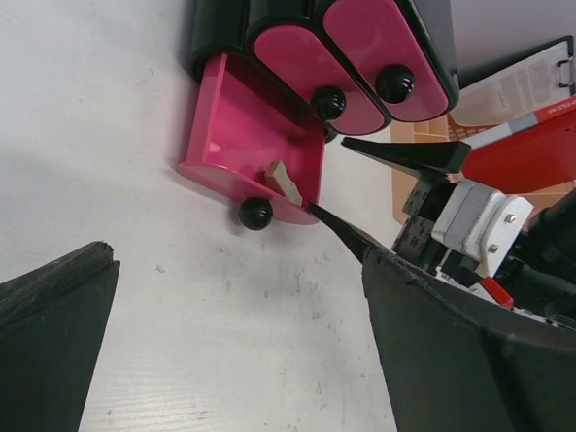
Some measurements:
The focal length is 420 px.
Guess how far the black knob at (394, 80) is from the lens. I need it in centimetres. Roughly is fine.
About 32 centimetres.
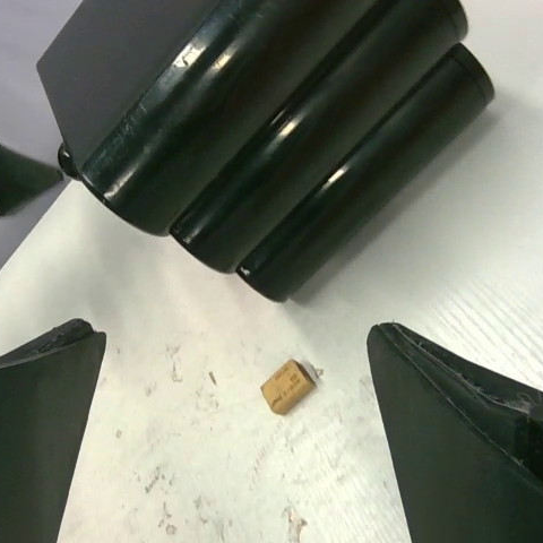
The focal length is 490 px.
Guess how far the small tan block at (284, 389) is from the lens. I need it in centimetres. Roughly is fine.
About 33 centimetres.
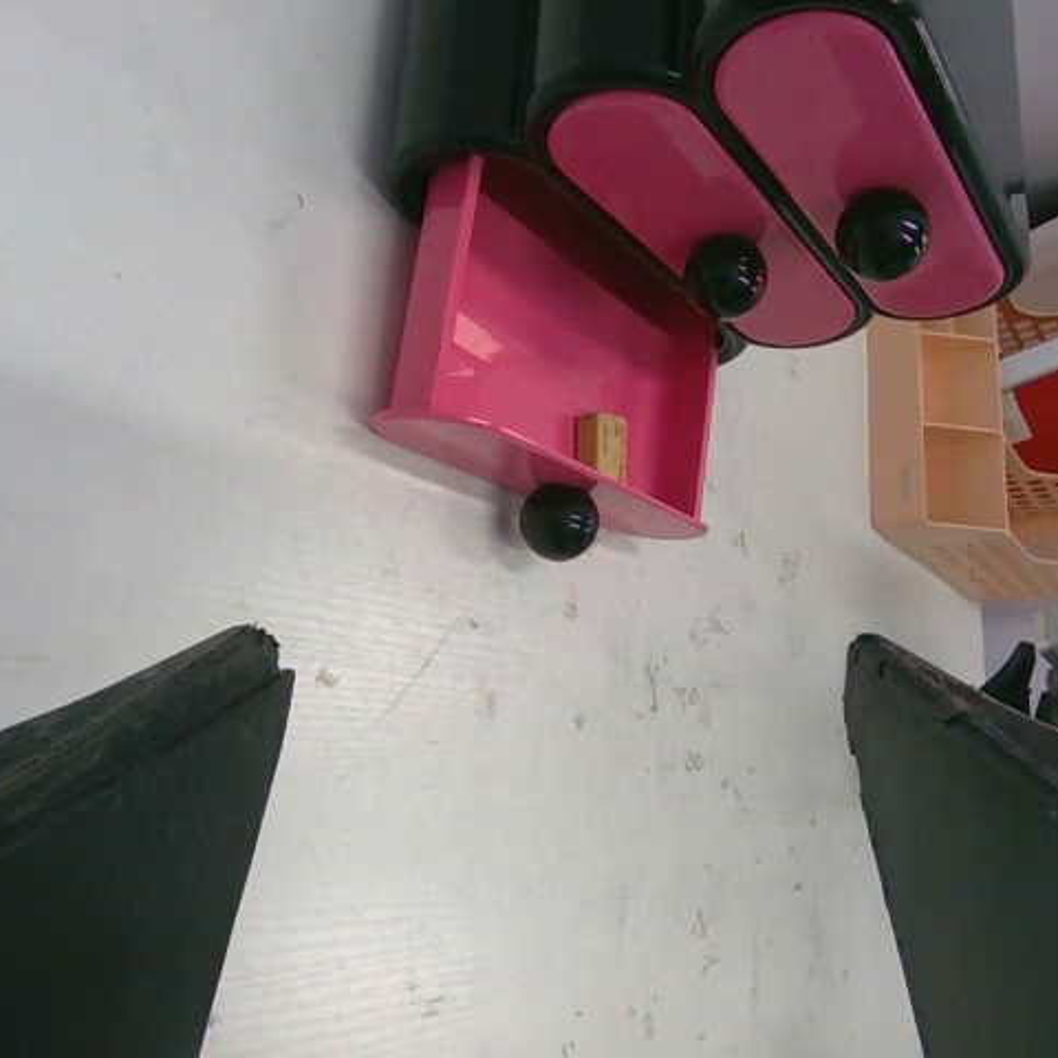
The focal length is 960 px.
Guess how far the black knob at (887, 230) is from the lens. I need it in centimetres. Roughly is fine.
About 31 centimetres.
